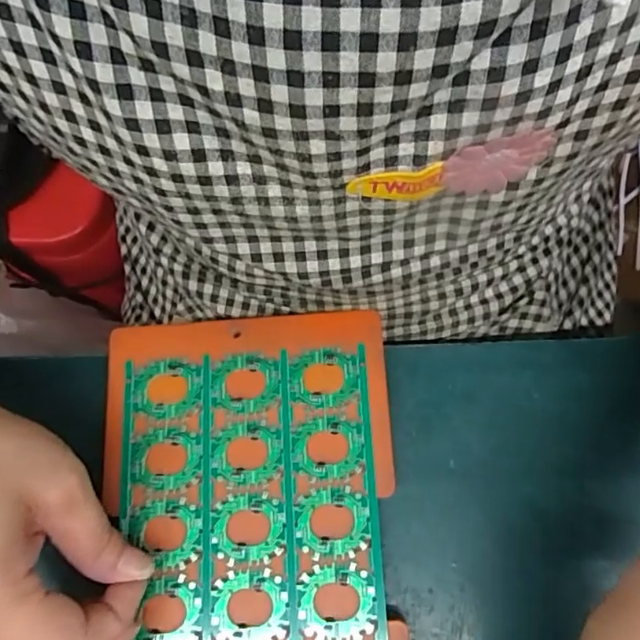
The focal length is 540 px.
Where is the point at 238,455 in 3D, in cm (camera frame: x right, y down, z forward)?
(-3.9, 6.6, 26.0)

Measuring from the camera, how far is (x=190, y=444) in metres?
0.26

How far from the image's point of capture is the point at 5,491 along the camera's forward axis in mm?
193

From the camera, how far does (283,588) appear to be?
0.24m

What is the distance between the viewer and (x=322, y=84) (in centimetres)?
15.4

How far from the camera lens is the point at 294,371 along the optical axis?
0.27m

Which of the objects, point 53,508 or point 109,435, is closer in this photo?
point 53,508

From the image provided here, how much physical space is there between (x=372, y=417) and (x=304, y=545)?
67 millimetres

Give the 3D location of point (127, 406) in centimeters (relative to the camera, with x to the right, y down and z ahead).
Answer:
(-9.4, 4.4, 27.0)

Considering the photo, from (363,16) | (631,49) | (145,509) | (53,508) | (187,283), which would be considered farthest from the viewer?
(187,283)

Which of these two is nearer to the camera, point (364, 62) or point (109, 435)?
point (364, 62)

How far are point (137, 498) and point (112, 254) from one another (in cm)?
49.2

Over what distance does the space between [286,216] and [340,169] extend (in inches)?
1.50

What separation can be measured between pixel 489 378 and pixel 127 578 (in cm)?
19.3

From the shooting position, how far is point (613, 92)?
17.5 centimetres

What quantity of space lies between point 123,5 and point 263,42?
0.133 feet

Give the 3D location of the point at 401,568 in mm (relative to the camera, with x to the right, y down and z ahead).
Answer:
(39, 120, 254)

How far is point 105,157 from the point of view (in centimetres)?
20.9

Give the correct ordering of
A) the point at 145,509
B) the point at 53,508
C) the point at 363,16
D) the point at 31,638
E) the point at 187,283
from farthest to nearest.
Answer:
1. the point at 187,283
2. the point at 145,509
3. the point at 53,508
4. the point at 31,638
5. the point at 363,16

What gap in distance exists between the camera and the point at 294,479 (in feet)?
0.84

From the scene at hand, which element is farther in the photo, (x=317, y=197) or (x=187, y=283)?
(x=187, y=283)

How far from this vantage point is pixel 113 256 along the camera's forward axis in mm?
690

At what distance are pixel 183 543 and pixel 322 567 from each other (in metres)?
0.07
